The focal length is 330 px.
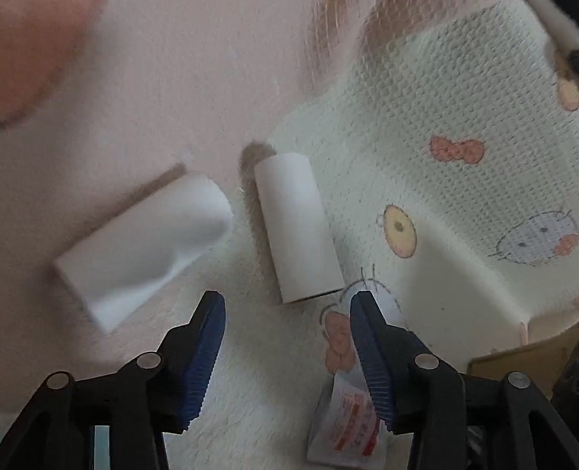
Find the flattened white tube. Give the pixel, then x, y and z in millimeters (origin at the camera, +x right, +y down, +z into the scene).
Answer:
[146,245], at (-73, 6, 155)

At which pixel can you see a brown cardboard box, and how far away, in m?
[557, 344], 0.225 m

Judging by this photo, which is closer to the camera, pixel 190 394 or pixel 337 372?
pixel 190 394

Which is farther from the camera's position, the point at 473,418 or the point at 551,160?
the point at 551,160

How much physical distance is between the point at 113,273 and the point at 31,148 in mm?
73

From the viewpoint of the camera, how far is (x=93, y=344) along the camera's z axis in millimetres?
147

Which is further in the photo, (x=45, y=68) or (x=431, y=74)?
(x=431, y=74)

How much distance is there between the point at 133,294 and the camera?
0.149m

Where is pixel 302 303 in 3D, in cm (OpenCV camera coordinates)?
(0.9, 5.1, 23.5)

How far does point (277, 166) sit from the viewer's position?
0.750ft

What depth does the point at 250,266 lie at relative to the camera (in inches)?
8.72

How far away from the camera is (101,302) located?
0.133 metres

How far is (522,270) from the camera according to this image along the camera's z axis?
0.385 metres

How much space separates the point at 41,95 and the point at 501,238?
464 mm

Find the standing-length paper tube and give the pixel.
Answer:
(297,228)

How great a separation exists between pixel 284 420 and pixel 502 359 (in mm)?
250

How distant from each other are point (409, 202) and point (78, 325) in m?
0.342

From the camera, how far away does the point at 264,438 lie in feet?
0.590

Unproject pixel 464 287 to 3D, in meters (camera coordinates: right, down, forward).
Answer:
(0.220, 0.069, 0.363)

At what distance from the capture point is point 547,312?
0.429 meters
